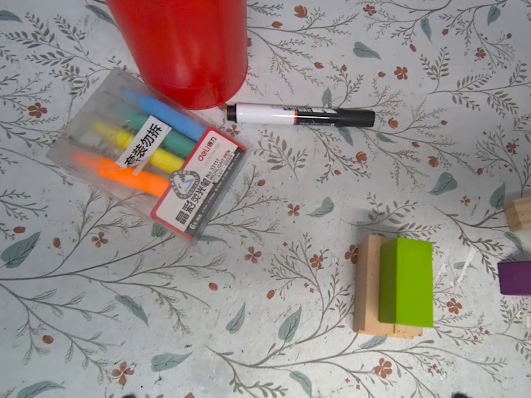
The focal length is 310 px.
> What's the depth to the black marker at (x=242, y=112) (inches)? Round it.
Relative to the camera, the black marker at (x=242, y=112) sits at a depth of 11 in.
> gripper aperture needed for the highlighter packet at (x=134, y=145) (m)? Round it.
A grasp on the highlighter packet at (x=134, y=145) requires a jaw opening of about 0.10 m.
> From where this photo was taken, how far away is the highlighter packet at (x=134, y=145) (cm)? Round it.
The z-distance from the camera to the highlighter packet at (x=134, y=145) is 26 cm.
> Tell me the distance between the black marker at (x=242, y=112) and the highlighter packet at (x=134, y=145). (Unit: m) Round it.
The distance of the black marker at (x=242, y=112) from the highlighter packet at (x=134, y=145) is about 0.10 m.
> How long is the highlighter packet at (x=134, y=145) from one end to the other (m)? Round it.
The longest visible dimension of the highlighter packet at (x=134, y=145) is 0.14 m.
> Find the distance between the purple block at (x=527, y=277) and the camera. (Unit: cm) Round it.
The purple block at (x=527, y=277) has a depth from the camera of 29 cm.
